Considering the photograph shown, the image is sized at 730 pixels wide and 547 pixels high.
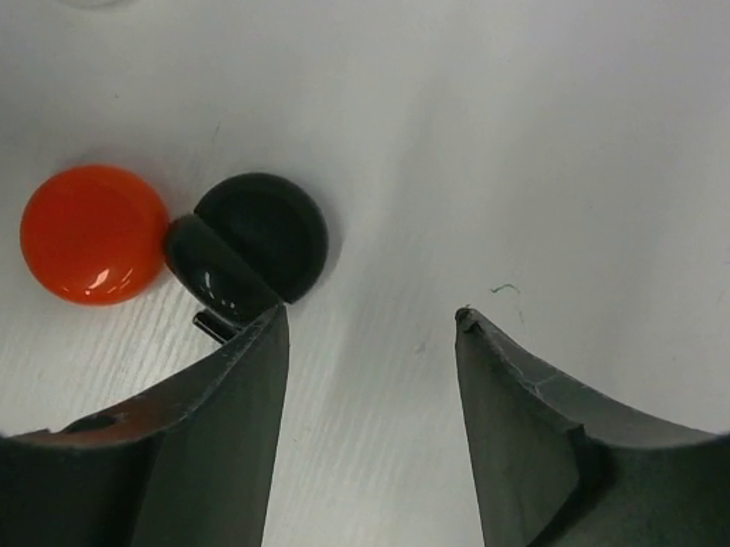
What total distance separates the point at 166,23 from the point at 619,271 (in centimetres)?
19.4

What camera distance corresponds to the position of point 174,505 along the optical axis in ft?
0.213

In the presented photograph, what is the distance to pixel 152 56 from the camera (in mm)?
200

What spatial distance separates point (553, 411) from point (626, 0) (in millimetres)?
190

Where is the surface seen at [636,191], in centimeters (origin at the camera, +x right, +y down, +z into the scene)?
(10.5, -3.2, 20.7)

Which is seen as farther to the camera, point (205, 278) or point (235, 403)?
point (205, 278)

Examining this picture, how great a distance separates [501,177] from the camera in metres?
0.205

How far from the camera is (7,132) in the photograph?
200mm

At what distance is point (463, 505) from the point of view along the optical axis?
211 millimetres

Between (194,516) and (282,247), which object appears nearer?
(194,516)

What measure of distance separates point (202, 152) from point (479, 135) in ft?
0.339

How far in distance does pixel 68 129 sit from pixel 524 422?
0.193 metres

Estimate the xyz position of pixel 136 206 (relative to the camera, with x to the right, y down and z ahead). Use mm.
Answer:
(-77, -22, 185)

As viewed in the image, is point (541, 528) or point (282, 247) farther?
point (282, 247)

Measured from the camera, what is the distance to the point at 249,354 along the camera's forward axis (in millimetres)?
108

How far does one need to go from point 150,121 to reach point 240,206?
0.177ft

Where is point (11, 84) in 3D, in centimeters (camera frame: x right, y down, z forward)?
(-12.9, -6.9, 19.9)

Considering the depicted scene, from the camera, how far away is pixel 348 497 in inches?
8.28

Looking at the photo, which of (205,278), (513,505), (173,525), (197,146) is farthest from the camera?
(197,146)

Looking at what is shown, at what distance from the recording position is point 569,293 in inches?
8.19

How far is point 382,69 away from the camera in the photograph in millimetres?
202

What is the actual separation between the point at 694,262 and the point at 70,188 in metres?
0.229

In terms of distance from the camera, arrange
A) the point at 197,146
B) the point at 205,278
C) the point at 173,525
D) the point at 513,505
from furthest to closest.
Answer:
the point at 197,146
the point at 205,278
the point at 513,505
the point at 173,525
